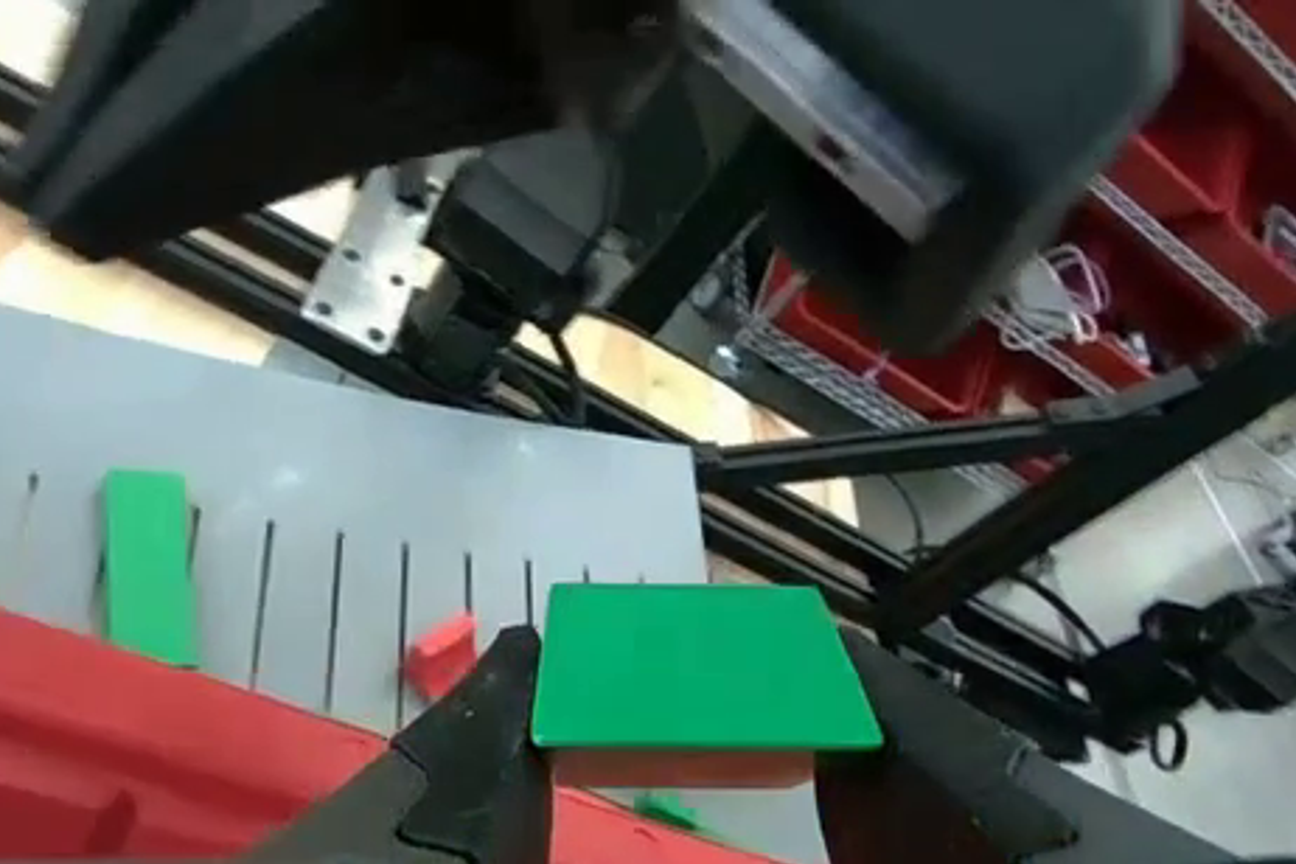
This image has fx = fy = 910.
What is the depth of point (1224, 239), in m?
1.886
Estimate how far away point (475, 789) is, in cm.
6.8
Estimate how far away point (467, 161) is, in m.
0.416
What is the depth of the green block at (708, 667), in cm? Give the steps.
Actual size ~ 3.2 cm
Opposite edges: (540, 667), (854, 667)
Apparent size = 854 - 540 = 314 px
Distance from the camera = focal length * actual size / apparent size = 910 * 3.2 / 314 = 9.3 cm
